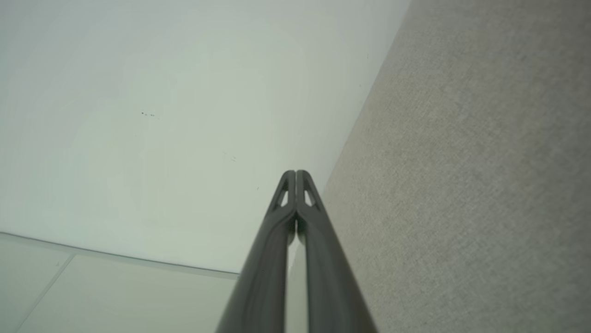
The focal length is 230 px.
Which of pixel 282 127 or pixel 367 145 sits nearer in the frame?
pixel 367 145

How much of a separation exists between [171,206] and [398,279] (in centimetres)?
85.2

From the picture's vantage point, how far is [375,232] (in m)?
0.27

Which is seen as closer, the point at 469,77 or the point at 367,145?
the point at 469,77

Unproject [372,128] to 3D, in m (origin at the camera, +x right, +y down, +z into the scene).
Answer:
(0.118, -0.052, 0.337)

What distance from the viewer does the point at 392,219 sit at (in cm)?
23.9

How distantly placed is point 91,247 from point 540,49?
4.799 ft

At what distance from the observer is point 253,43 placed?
52.1cm

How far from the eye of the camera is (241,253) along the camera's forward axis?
1.00 meters

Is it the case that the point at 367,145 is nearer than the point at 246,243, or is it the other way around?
the point at 367,145

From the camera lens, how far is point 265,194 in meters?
0.79

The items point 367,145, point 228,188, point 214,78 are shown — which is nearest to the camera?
point 367,145

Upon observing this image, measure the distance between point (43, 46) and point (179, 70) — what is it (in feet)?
1.17

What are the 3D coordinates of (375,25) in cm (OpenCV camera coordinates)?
(17.7, -30.0, 48.6)

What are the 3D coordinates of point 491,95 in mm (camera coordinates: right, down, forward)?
(142, -48, 156)

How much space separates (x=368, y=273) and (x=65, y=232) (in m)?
1.29

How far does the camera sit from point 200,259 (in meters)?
1.04

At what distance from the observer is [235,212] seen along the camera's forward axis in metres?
0.85

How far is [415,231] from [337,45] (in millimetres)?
454

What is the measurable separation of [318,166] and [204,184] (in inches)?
15.55

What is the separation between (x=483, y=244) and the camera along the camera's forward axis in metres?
0.14

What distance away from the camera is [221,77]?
571 millimetres

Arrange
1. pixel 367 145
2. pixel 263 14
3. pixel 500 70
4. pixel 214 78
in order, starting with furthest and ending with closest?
1. pixel 214 78
2. pixel 263 14
3. pixel 367 145
4. pixel 500 70
